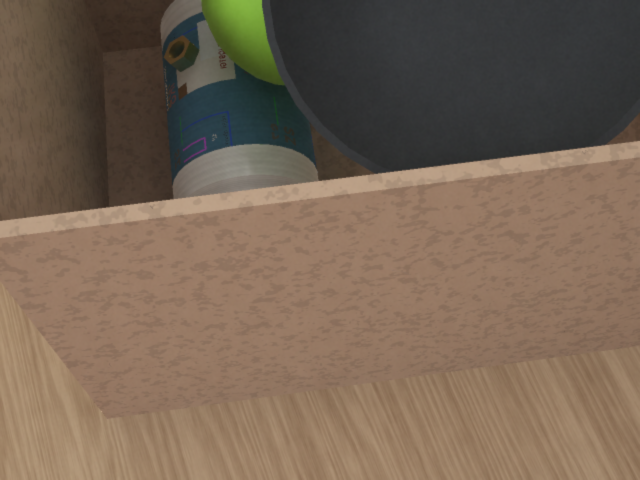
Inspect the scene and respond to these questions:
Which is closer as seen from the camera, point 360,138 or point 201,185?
point 360,138

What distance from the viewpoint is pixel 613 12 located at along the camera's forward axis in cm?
31.5

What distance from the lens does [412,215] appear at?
26.9 centimetres

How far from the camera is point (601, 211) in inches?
11.19

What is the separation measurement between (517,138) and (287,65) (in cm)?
8.4

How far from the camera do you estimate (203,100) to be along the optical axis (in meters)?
0.40

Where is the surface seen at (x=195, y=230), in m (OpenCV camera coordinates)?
(-0.035, -0.003, 0.259)

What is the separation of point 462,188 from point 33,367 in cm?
23.5

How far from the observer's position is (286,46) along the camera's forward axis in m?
0.33

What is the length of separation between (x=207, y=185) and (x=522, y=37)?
0.14 meters

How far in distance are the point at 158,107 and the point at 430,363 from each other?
0.19 metres

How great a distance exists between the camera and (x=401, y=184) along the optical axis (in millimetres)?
254

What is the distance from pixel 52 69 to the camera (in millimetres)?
355

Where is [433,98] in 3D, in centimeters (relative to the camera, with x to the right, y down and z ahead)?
(4.1, -5.1, 33.6)

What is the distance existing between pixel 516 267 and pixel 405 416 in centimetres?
11.1

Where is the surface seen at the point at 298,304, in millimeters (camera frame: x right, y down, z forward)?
(-7, 22, 316)

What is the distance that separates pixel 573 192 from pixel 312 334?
0.12 meters

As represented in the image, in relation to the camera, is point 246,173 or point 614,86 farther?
point 246,173

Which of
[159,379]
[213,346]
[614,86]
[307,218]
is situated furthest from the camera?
[159,379]

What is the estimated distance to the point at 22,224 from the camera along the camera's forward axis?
0.25 m

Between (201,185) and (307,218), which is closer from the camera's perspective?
(307,218)

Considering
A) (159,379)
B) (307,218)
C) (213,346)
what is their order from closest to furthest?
(307,218) < (213,346) < (159,379)

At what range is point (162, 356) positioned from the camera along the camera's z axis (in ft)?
1.12
